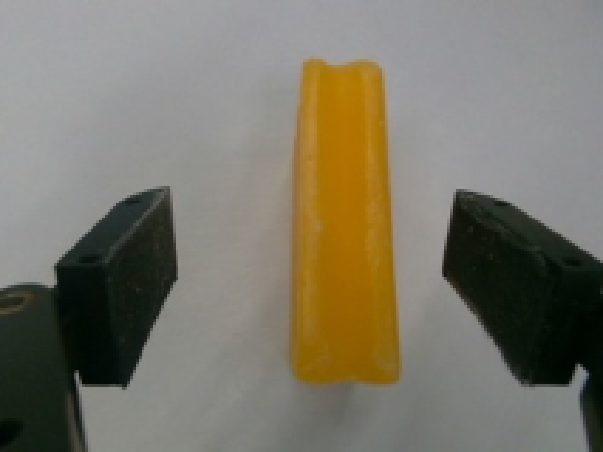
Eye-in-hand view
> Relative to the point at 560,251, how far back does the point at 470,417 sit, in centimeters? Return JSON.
{"value_cm": 9.9}
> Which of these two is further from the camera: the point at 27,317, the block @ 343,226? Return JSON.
{"value": "block @ 343,226"}
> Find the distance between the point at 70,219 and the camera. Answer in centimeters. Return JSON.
{"value_cm": 19.2}
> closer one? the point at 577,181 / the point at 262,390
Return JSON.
{"value": "point at 262,390"}
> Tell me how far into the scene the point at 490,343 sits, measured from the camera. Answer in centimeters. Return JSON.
{"value_cm": 18.7}
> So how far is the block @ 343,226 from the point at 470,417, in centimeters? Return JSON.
{"value_cm": 11.2}
